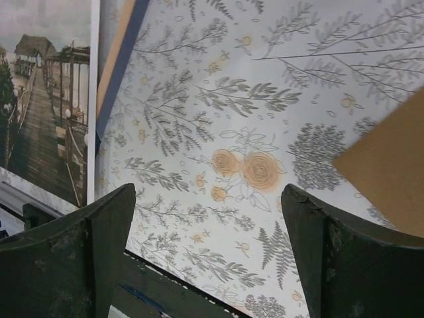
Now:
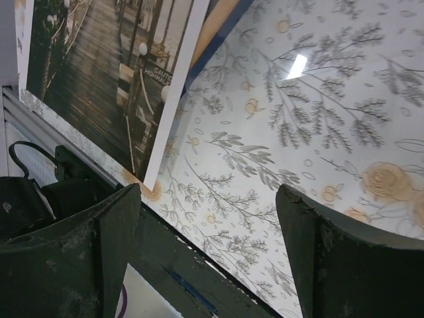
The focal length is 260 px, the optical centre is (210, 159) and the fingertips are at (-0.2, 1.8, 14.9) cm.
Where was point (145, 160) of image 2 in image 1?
[84, 193]
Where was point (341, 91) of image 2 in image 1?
[184, 111]
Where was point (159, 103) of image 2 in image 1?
[84, 147]
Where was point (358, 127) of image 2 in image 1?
[199, 131]
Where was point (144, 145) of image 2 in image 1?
[81, 181]
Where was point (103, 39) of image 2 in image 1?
[43, 112]
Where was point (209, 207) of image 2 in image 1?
[137, 217]
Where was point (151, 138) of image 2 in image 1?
[85, 175]
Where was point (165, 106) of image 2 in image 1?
[88, 148]
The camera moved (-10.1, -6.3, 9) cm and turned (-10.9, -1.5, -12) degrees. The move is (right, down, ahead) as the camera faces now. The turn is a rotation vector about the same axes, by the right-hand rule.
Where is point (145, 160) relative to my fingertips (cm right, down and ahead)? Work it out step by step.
Match in image 1: (84, 193)
Lens distortion: small
Without the rotation = (84, 193) rotated by (10.9, 1.5, 12) degrees = (93, 118)
Parallax in x = 93 - 145 = -52 px
Pixels from centre = 93 - 210 = -117 px
Depth = (focal length * move right - pixels from centre * move ahead) / parallax = (260 * (-10.1) - (-117) * 9) / (-52) = (-2626 - (-1053)) / (-52) = -1573 / (-52) = 30.2 cm
Right of the camera = (x - centre x) * depth / focal length = (145 - 210) * 30.2 / 260 = -7.5 cm
Down from the camera = (y - centre y) * depth / focal length = (160 - 159) * 30.2 / 260 = 0.1 cm
Offset = (right, down, depth) - fingertips = (-7.5, 0.1, 30.2) - (-0.2, 1.8, 14.9) = (-7.3, -1.7, 15.3) cm
Between the fingers? no
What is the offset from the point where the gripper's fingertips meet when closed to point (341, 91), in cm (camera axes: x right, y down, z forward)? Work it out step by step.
Match in image 1: (184, 111)
Lens distortion: small
Without the rotation = (184, 111) rotated by (10.9, 1.5, 12) degrees = (206, 54)
Parallax in x = 206 - 341 = -135 px
Pixels from centre = 206 - 210 = -4 px
Depth = (focal length * move right - pixels from centre * move ahead) / parallax = (260 * (-10.1) - (-4) * 9) / (-135) = (-2626 - (-36)) / (-135) = -2590 / (-135) = 19.2 cm
Right of the camera = (x - centre x) * depth / focal length = (341 - 210) * 19.2 / 260 = 9.7 cm
Down from the camera = (y - centre y) * depth / focal length = (91 - 159) * 19.2 / 260 = -5.0 cm
Offset = (right, down, depth) - fingertips = (9.7, -5.0, 19.2) - (-0.2, 1.8, 14.9) = (9.9, -6.8, 4.3) cm
Between the fingers? no
